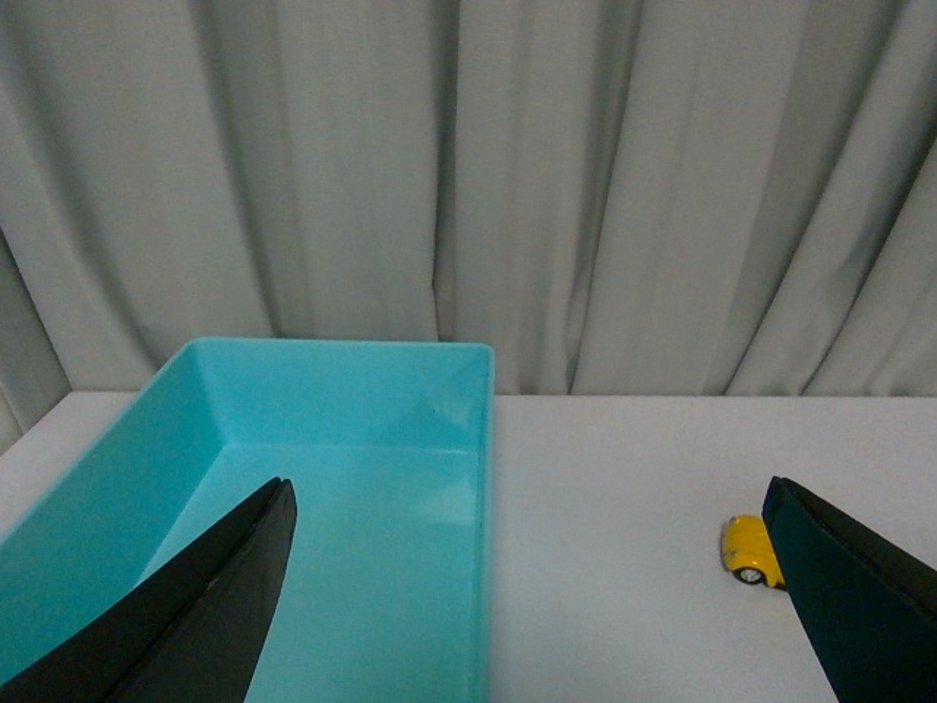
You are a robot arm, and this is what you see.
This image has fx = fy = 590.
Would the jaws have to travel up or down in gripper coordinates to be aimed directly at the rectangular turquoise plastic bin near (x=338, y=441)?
Move down.
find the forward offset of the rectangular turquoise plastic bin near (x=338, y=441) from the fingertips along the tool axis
That'd be 31.6 centimetres.
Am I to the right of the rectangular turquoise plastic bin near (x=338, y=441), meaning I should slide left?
yes
